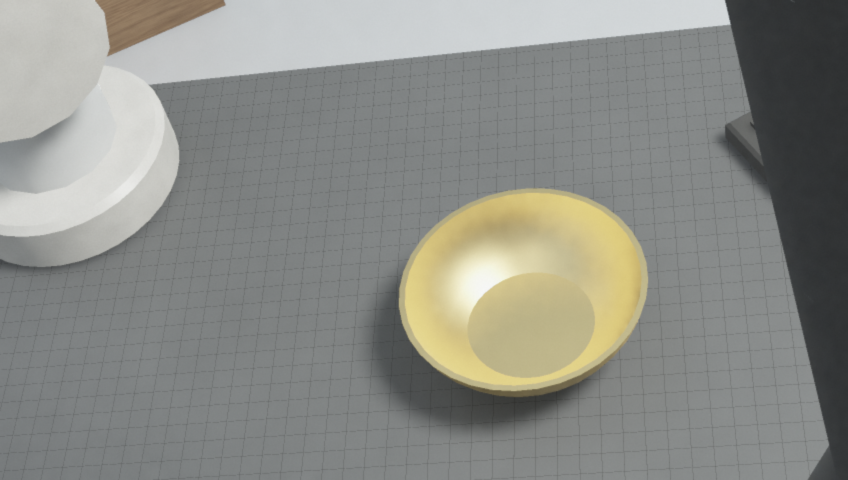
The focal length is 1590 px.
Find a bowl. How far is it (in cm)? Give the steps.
Pixel: (523, 291)
Opposite edges: (399, 292), (646, 292)
Size in pixels = 646 - 399 = 247 px
Physical size ≈ 11.9 cm
Distance = focal length * physical size / size in pixels = 1590 * 11.9 / 247 = 76.6 cm
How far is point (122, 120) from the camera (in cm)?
88.8
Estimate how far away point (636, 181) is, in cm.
83.8
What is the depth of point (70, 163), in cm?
85.6
